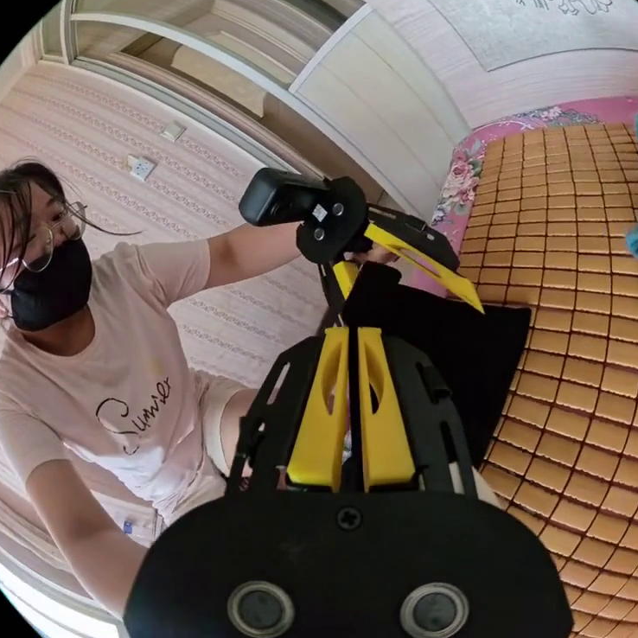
Operator: Length of the straight line joining the spot at (389, 451) and the spot at (263, 412) in cm? Answer in JSON.
Robot: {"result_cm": 4.2}
Operator: Length of the straight line joining the spot at (146, 340) and the spot at (273, 450) in cm? Answer in JSON.
Robot: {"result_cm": 41.2}
Operator: Length of the straight line joining the spot at (198, 389) and the spot at (505, 303) in cm? Answer in JSON.
Robot: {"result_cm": 58.1}
Operator: Which is the closer of the two, the spot at (505, 303) or the spot at (306, 452)? Answer in JSON.
Robot: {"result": "spot at (306, 452)"}
Operator: Quick one: the spot at (198, 389) nearer the lens than the spot at (263, 412)? Answer in JSON.
Robot: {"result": false}
Operator: distance from camera to the spot at (273, 450) in cm? Answer in JSON.
Robot: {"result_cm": 6.4}
Operator: Give the depth of the spot at (146, 340) relative to the camera. Answer in cm. Answer in JSON.
Robot: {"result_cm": 36.3}
Operator: For this image, is the spot at (389, 451) less than 3 centimetres away from the camera? Answer in JSON.
Robot: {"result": false}
